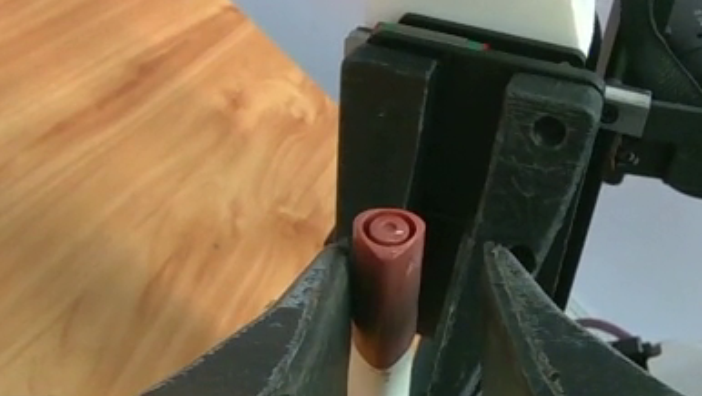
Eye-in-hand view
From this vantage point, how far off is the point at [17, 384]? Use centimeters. 34.6 cm.
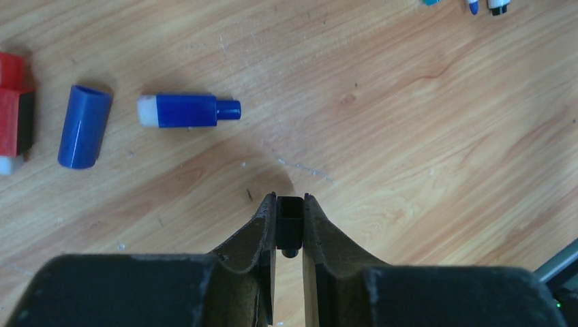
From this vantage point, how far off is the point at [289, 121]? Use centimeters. 14.7 cm.
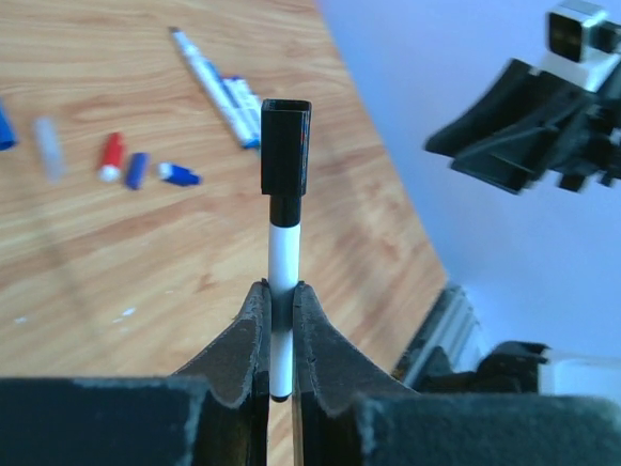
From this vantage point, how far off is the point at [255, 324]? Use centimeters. 10.5 cm.
